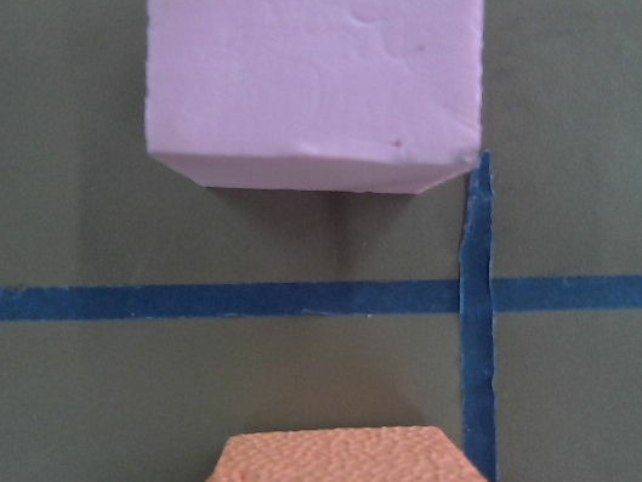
Judging from the image, how far is the spot at pixel (x=557, y=12) from the spot at pixel (x=620, y=143)? Measure in centimetres.
Answer: Roughly 4.2 centimeters.
The spot at pixel (x=18, y=415) is how far from the camera? Measure in centimetres.
Answer: Roughly 16.0 centimeters.
I'd like the distance from the camera to the spot at pixel (x=562, y=115). Measure in centimetres.
Answer: Roughly 16.8 centimeters.
what is distance between the spot at pixel (x=1, y=366) and the spot at pixel (x=562, y=115)
Measure in centimetres.
Answer: Roughly 17.9 centimeters.
Is distance camera to the spot at pixel (x=557, y=12) smaller than 40 centimeters?
Answer: Yes.
Find the depth of the spot at pixel (x=620, y=143). Measure in centimetres.
Answer: Roughly 16.8 centimeters.
Along the viewing direction, how far away is the spot at pixel (x=162, y=156)? Measure in centimetres.
Answer: Roughly 10.6 centimeters.
